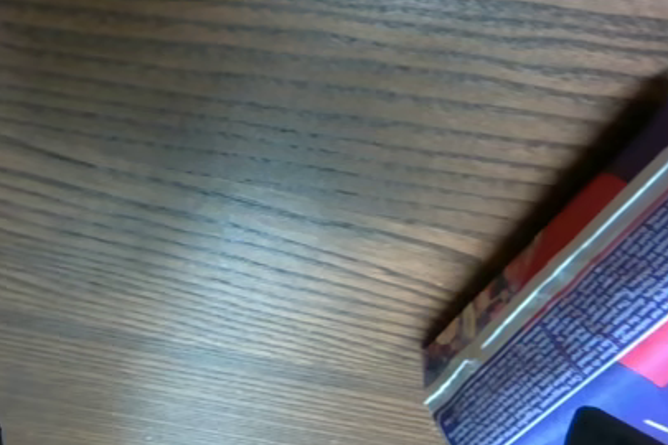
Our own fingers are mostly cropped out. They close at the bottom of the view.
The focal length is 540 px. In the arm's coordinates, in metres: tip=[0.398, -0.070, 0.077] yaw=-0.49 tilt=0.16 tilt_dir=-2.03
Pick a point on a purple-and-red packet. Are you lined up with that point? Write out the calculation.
Purple-and-red packet: pixel (630, 322)
Going straight down, the gripper lands at: (269, 198)
Error right in the image ≈ 0.086 m
Error up in the image ≈ -0.004 m
Image right, in the arm's axes = (cos(yaw), sin(yaw)) = (cos(-0.49), sin(-0.49)) = (0.882, -0.471)
Image up, in the arm's axes = (-sin(yaw), cos(yaw)) = (0.471, 0.882)
Move = error right × image right + error up × image up = 0.086 × (0.882, -0.471) + (-0.004) × (0.471, 0.882) = (0.074, -0.044) m
Target = tip + move = (0.398, -0.070) + (0.074, -0.044) = (0.472, -0.114) m
Distance to move = √(0.074² + (-0.044)²) = 0.086 m
Lined up (within 0.02 m)? 0.086 ≥ 0.02, so no
